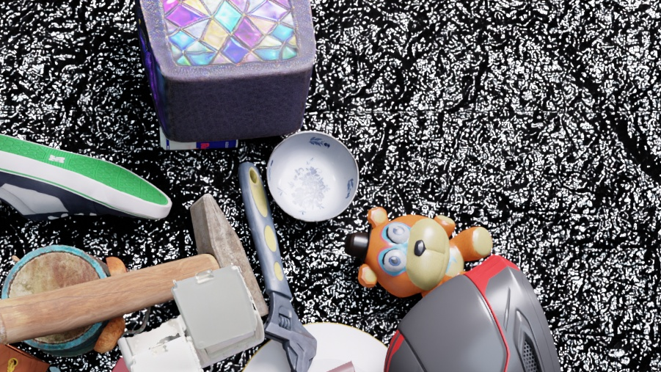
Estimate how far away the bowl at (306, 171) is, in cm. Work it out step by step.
Opposite edges: (266, 176), (359, 176)
True span ≈ 11.5 cm
Span in pixels = 359 - 266 = 93 px
Focal length ≈ 670 px
Distance = focal length · true span / span in pixels = 670 · 11.5 / 93 = 82.8 cm
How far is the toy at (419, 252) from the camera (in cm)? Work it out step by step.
Opposite edges: (349, 235), (488, 256)
True span ≈ 17.0 cm
Span in pixels = √((488 - 349)² + (256 - 235)²) = 141 px
Distance = focal length · true span / span in pixels = 670 · 17.0 / 141 = 80.8 cm
